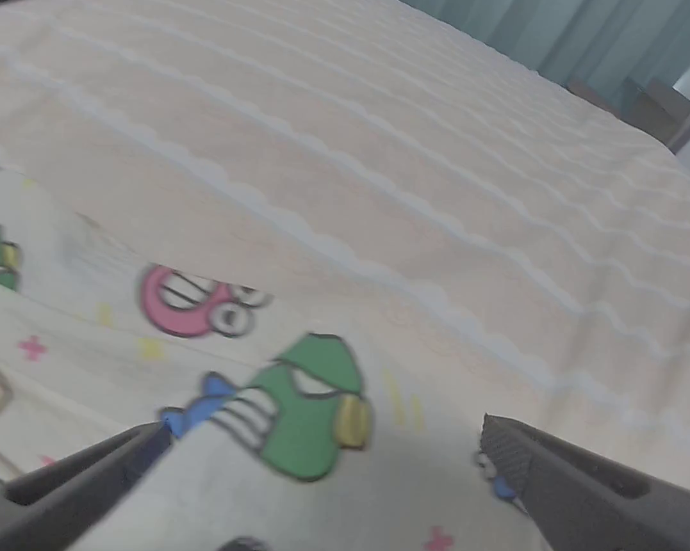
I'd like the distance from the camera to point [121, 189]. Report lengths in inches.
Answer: 5.9 inches.
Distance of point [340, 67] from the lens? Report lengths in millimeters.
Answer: 326 millimeters.
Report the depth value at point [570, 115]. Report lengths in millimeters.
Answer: 574 millimeters.
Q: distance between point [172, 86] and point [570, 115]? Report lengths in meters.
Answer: 0.728 meters.
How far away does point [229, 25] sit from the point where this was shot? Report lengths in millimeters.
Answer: 318 millimeters.
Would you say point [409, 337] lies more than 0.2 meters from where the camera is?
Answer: Nope.
